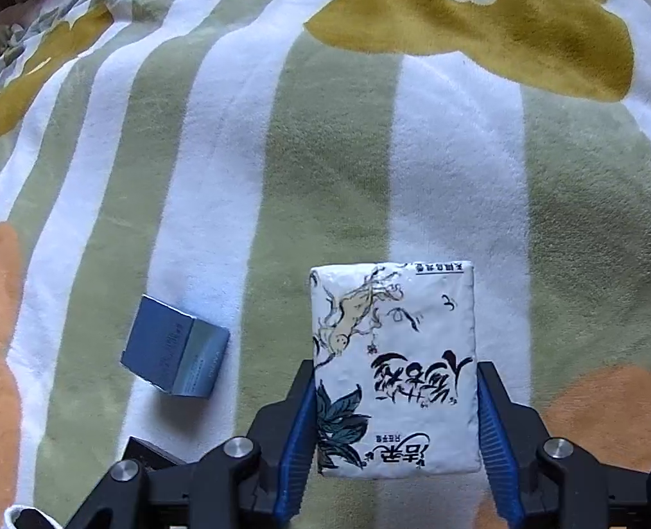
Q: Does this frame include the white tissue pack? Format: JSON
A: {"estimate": true}
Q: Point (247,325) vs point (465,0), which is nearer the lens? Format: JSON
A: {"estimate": "point (247,325)"}
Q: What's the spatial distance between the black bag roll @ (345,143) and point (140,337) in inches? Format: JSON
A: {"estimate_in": null}
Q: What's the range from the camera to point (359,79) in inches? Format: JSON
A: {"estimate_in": 7.6}
